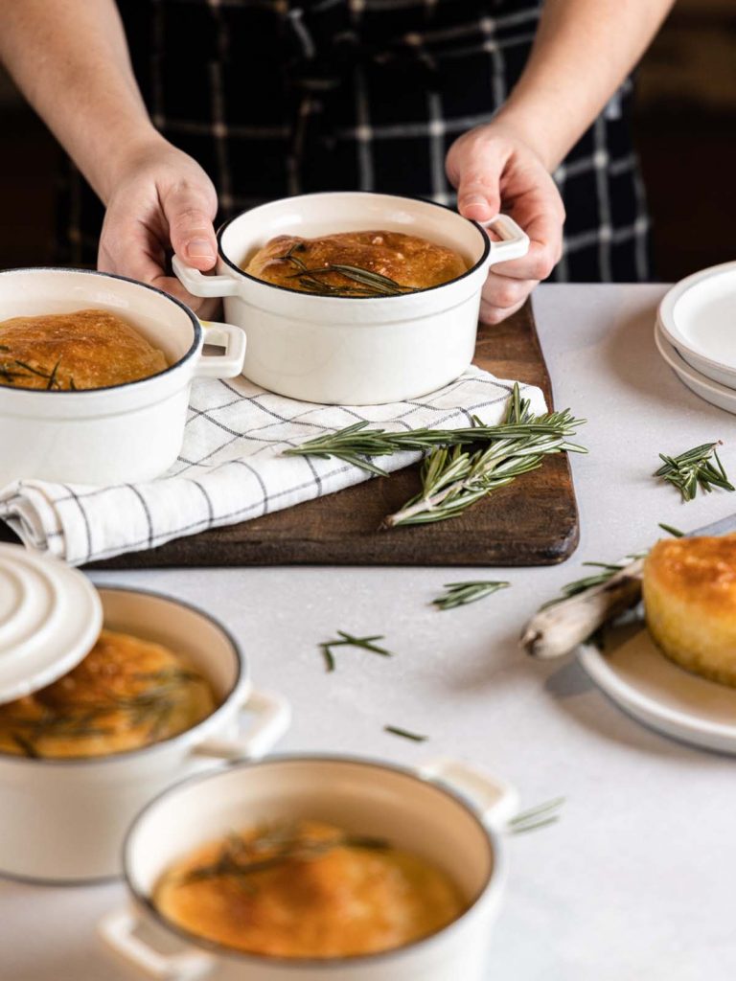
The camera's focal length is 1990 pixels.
Operator: Estimate the camera's range to the baked focaccia bread at [307, 892].
Robot: about 22.2 inches
Operator: In three-dimensional space, how far apart are the rosemary sprig at [425, 441] and the bundle of rosemary at [455, 455]?
Robot: about 0.6 inches
Operator: Tell me the distance between the camera and the baking dish with bread at [354, 294].
Robot: about 33.2 inches
Operator: depth from camera for the bundle of rosemary at [455, 455]
Robot: about 31.8 inches
Operator: Depth to the rosemary sprig at [425, 441], please.
Robot: about 32.1 inches
Operator: Distance of the baking dish with bread at [354, 294] relative to the baked focaccia bread at [307, 892]?
Robot: about 13.4 inches
Operator: Please report the distance between the lens and the surface at [527, 818].
Robot: about 25.4 inches
